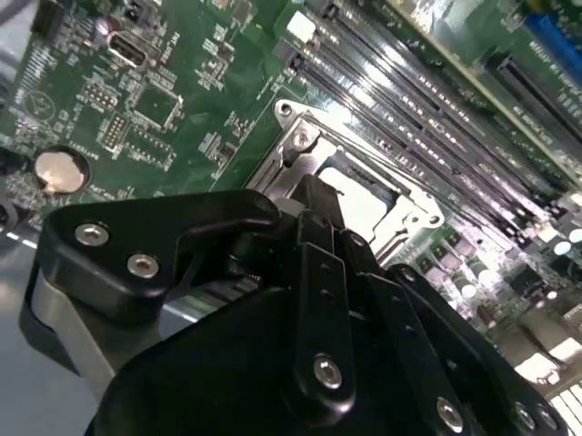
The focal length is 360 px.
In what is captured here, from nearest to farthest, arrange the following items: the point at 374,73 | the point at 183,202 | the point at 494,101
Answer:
the point at 183,202 → the point at 494,101 → the point at 374,73

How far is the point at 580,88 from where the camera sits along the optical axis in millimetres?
158

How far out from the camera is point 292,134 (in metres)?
0.157

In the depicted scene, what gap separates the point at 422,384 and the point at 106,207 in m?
0.076

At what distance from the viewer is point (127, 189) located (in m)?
0.170

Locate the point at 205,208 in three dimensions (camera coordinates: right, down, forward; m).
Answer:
(-0.023, -0.002, 0.097)

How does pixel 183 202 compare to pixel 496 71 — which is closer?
pixel 183 202

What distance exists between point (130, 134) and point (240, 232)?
0.289ft

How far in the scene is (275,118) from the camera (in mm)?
158

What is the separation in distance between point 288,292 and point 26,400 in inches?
10.39

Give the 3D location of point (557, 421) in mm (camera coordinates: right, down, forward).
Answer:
(59, 45, 78)

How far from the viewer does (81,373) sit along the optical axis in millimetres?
68

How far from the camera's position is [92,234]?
72 mm

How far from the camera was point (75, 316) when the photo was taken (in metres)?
0.068

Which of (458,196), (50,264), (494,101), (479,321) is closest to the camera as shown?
(50,264)

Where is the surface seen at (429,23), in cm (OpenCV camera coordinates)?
(5.6, -7.7, 14.3)

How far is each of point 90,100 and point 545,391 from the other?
28.3 centimetres

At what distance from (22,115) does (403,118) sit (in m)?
0.164

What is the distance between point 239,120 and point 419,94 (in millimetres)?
78

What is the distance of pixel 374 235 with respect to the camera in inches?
7.16

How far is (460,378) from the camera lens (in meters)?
0.091

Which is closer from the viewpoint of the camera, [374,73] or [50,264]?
[50,264]
